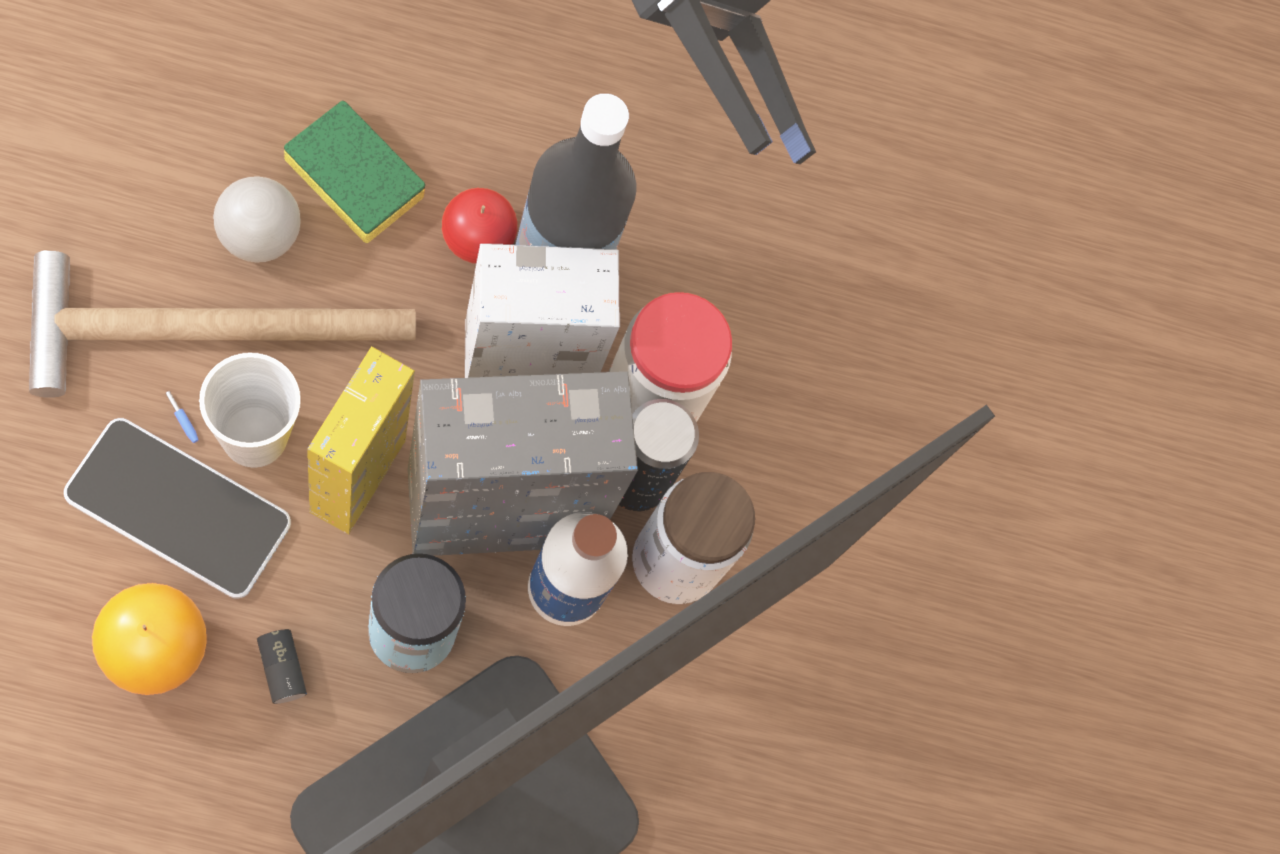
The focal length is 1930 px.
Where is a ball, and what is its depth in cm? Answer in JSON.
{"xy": [257, 219], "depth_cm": 148.0}
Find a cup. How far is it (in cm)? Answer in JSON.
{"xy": [250, 407], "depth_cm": 149.8}
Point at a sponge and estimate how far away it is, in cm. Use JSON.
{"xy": [354, 171], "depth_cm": 154.6}
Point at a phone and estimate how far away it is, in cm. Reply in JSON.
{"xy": [178, 508], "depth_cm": 146.3}
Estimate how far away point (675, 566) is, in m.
1.405
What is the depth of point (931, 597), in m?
1.543
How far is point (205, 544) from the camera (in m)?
1.458
